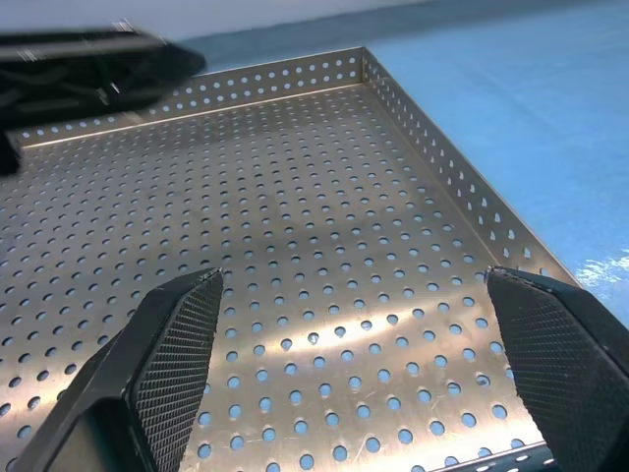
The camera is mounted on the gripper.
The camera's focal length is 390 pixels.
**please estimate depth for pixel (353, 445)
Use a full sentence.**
The depth at pixel (353, 445) is 18.2 cm.

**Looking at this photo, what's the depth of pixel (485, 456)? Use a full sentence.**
Pixel (485, 456) lies at roughly 16.9 cm from the camera.

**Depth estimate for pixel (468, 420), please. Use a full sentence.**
Along the camera's viewing axis, pixel (468, 420) is 18.6 cm out.

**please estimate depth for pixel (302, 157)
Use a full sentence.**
Looking through the camera, pixel (302, 157) is about 36.0 cm away.

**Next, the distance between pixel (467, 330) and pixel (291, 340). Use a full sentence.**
A straight line from pixel (467, 330) to pixel (291, 340) would be 9.8 cm long.

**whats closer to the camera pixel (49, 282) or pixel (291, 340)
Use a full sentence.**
The nearer to the camera, of pixel (49, 282) and pixel (291, 340), is pixel (291, 340).

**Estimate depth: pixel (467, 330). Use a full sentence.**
Judging by eye, pixel (467, 330) is 21.5 cm from the camera.

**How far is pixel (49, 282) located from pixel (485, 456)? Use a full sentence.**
As the crow flies, pixel (49, 282) to pixel (485, 456) is 28.8 cm.

